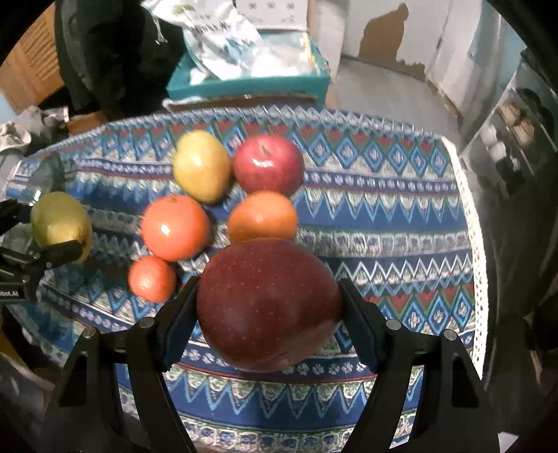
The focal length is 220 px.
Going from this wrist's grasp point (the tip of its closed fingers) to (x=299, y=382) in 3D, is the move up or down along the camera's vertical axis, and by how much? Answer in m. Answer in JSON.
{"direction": "down", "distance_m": 0.105}

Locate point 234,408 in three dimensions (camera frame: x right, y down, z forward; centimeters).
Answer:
(-3.1, 16.0, 13.6)

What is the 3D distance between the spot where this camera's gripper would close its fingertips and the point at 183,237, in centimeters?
9.0

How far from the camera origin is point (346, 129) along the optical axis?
0.26m

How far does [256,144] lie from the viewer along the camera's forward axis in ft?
0.65

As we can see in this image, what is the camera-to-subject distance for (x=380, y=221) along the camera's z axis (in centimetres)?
22.2

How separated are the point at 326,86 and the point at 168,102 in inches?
13.89

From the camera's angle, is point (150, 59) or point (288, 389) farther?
point (150, 59)

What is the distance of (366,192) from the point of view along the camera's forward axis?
236mm

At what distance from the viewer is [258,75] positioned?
0.38 meters

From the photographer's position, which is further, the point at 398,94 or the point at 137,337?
the point at 398,94

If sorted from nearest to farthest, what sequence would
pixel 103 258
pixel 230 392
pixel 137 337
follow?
pixel 137 337 → pixel 230 392 → pixel 103 258

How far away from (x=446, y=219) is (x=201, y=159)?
0.29 m

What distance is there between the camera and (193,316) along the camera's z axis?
3.59 inches

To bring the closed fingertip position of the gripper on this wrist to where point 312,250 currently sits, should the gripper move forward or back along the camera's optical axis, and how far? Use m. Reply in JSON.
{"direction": "forward", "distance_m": 0.086}

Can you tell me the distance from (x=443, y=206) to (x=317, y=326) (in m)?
0.25

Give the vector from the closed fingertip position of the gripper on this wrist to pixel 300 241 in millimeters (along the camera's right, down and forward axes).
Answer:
(30, -20, 91)

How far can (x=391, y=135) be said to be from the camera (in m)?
0.25

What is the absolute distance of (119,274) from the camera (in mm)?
202

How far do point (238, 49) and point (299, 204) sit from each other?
42.6 centimetres

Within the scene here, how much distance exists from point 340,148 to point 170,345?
0.27 meters

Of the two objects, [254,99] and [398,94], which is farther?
[398,94]

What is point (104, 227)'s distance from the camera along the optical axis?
0.22 metres

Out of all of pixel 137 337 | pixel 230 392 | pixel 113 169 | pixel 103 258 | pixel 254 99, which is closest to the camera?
pixel 137 337

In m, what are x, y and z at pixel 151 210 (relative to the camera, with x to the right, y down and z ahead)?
(-0.109, -0.014, 0.178)

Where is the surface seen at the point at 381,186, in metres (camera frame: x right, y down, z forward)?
(0.137, -0.047, 0.237)

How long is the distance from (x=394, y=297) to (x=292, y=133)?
0.23 m
